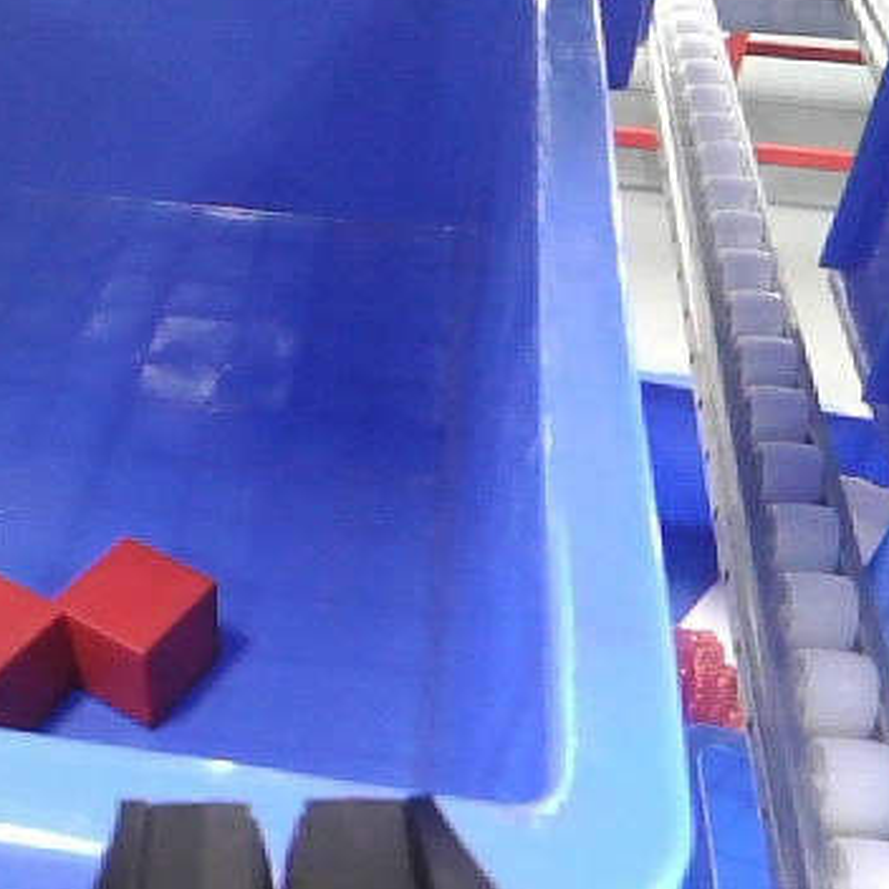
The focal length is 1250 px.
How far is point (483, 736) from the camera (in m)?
0.260
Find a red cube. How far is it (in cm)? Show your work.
Pixel: (140, 612)
Edges: (84, 686), (192, 569)
Apparent span = sqrt((192 - 84)**2 + (686 - 569)**2) = 159 px
True span ~ 4.8 cm
Distance from the camera = focal length * true span / apparent span = 1250 * 4.8 / 159 = 37.7 cm
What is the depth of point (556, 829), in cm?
16.0
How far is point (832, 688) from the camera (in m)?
0.417
